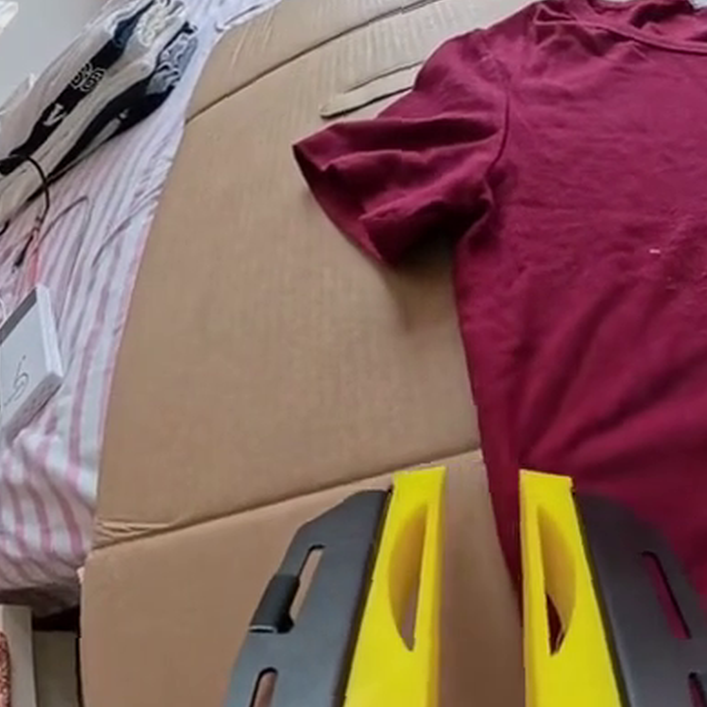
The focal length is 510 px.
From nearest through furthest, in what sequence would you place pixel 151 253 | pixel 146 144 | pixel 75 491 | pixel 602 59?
pixel 602 59
pixel 75 491
pixel 151 253
pixel 146 144

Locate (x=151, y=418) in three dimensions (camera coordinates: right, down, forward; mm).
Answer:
(-138, 39, 341)

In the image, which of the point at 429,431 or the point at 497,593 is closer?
the point at 497,593

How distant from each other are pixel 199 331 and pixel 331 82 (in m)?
0.27

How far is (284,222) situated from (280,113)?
0.565ft

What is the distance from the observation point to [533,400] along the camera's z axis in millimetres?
206

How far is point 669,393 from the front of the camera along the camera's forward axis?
0.588 feet

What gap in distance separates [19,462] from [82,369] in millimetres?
106

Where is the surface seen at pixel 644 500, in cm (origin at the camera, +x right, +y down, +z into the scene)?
(10.8, 5.2, 16.4)

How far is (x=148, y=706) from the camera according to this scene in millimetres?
236

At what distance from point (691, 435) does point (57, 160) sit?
0.93 m

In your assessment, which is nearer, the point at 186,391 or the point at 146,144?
the point at 186,391

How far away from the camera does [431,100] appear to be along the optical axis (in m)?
0.35

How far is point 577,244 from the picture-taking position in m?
0.24

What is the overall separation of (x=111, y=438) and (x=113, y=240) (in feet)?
0.89

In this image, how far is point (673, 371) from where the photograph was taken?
0.18 metres

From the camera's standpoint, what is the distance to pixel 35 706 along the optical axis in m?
0.41

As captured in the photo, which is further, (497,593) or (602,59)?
(602,59)

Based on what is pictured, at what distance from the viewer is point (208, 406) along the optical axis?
0.32 m

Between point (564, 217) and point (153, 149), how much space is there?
0.55m

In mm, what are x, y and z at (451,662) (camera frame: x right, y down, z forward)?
(35, 120, 173)

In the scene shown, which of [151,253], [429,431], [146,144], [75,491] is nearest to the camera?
[429,431]

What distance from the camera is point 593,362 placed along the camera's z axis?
0.662 feet
